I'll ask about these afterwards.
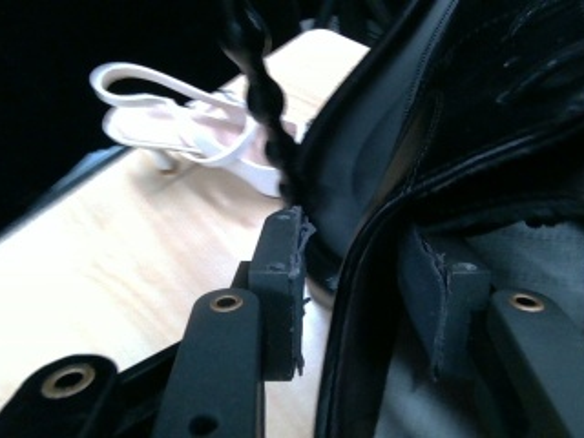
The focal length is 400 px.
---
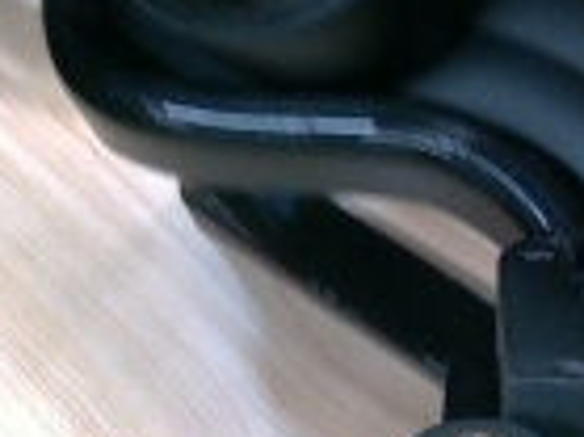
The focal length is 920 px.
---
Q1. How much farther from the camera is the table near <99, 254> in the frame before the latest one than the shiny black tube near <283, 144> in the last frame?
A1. 0.164 metres

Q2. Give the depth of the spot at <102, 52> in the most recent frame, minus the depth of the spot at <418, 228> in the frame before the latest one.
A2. 0.136 metres

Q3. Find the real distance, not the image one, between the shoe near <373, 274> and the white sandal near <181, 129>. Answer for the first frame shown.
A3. 0.276 metres

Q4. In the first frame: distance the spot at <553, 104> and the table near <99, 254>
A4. 0.361 metres

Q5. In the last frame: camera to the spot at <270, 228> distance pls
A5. 0.305 metres

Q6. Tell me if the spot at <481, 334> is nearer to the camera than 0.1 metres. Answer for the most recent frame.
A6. no

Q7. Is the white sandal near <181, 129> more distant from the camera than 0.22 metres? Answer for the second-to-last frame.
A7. yes

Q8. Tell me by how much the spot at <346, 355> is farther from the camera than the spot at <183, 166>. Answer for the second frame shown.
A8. 0.073 metres

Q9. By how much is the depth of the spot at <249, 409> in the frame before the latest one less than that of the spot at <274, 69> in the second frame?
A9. 0.137 metres

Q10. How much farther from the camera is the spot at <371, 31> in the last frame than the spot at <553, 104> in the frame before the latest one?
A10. 0.093 metres

